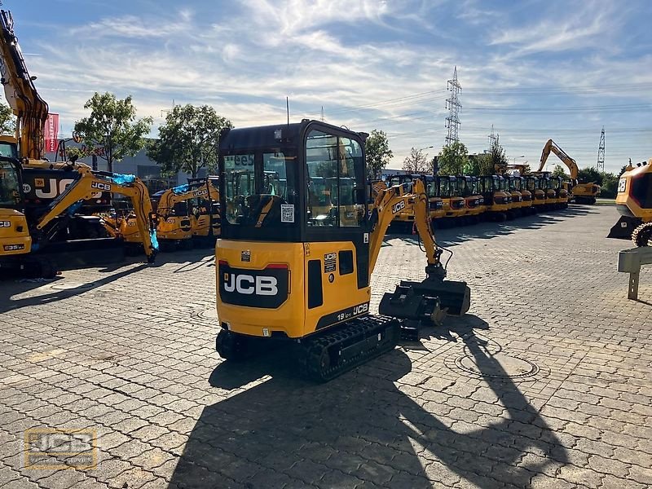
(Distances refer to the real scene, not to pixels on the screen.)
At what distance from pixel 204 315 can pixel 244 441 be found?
14.9 ft

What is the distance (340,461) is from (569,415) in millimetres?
2318

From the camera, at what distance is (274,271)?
17.6 ft

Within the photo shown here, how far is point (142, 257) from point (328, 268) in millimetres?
11958

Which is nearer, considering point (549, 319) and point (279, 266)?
point (279, 266)

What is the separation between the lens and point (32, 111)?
16328 mm

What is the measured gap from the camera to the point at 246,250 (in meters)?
5.53

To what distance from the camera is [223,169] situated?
5977 mm

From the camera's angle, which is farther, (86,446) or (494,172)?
(494,172)

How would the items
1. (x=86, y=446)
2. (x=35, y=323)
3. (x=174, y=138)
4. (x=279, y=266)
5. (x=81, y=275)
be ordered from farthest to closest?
(x=174, y=138), (x=81, y=275), (x=35, y=323), (x=279, y=266), (x=86, y=446)

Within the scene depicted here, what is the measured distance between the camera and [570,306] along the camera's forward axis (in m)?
9.23

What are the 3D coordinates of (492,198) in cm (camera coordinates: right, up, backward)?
(942, 260, -2914)

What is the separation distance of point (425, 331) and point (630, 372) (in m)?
2.71

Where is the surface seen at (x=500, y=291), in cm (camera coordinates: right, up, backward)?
(357, -96, -1052)

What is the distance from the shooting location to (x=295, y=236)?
5340 mm

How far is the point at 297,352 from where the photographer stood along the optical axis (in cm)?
566

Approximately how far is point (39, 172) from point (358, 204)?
40.0 feet

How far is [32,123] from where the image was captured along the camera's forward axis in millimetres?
16469

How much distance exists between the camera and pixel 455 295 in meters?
8.33

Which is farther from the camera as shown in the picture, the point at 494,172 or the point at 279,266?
the point at 494,172

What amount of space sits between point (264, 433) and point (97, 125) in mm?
30564

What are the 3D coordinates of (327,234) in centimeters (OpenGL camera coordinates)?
(1, 11, -571)

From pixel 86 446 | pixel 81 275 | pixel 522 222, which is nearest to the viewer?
pixel 86 446
